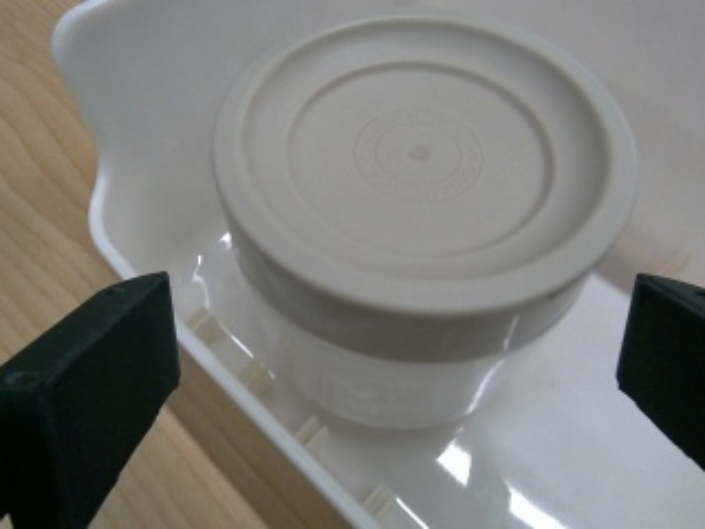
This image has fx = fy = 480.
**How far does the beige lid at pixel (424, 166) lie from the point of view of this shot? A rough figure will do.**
96 mm

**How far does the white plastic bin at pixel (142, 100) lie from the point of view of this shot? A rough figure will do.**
132 mm

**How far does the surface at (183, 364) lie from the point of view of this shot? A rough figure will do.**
161 mm

